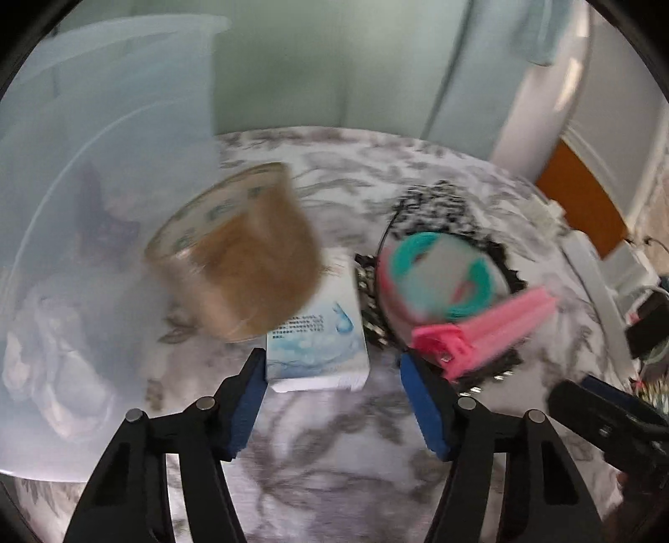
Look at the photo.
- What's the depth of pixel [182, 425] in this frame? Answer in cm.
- Roughly 6.3 cm.
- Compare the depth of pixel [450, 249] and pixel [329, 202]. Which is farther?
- Pixel [329, 202].
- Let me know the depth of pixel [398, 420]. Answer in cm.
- Roughly 12.6 cm.
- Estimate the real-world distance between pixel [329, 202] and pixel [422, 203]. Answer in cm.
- Roughly 8.3 cm.
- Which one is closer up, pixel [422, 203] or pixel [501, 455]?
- Pixel [501, 455].
